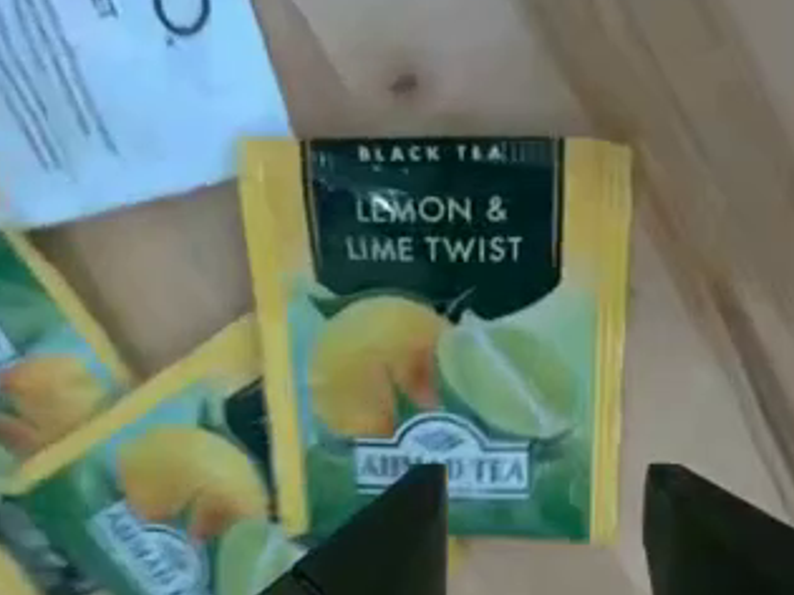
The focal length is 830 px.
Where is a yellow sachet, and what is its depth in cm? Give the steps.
Pixel: (434, 336)
Opposite edges: (263, 340), (621, 340)
Apparent size = 621 − 263 = 358 px
Actual size ≈ 6.3 cm
Distance from the camera = focal length × actual size / apparent size = 830 × 6.3 / 358 = 14.6 cm
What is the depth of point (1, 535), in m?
0.177
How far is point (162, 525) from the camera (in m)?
0.168
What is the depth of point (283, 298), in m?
0.145
